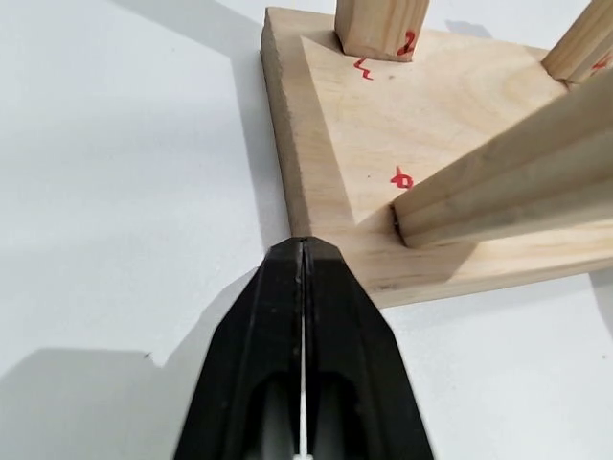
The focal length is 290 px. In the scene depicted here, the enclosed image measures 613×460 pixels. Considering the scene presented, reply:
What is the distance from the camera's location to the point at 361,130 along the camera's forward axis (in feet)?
0.421

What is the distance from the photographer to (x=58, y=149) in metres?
0.120

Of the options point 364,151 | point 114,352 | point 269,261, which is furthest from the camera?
point 364,151

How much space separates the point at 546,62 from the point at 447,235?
0.637 ft

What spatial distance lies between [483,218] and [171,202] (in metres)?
0.114

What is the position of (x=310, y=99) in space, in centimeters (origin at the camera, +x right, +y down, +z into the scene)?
(0.3, -6.1, 12.9)

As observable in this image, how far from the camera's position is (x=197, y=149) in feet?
0.448

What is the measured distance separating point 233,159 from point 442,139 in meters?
0.100

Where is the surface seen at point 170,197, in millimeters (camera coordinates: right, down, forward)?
(-56, -17, 123)

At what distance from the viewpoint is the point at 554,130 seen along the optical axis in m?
0.064

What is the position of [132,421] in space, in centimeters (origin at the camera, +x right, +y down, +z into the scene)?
(-5.5, 5.9, 9.4)

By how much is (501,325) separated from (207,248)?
14.0 cm

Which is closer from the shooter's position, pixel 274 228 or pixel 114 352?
pixel 114 352

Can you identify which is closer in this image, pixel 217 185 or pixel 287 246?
pixel 287 246

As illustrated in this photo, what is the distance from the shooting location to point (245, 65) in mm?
168

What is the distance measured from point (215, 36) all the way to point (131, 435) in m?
0.196

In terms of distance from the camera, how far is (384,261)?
10.4 centimetres

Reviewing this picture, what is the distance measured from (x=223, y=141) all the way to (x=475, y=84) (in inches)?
5.57

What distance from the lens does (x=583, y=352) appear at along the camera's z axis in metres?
0.144

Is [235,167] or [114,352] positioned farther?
[235,167]

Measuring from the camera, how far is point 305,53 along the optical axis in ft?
0.460

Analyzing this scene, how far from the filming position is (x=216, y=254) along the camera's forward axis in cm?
11.9

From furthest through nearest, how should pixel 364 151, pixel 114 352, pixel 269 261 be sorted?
pixel 364 151
pixel 114 352
pixel 269 261
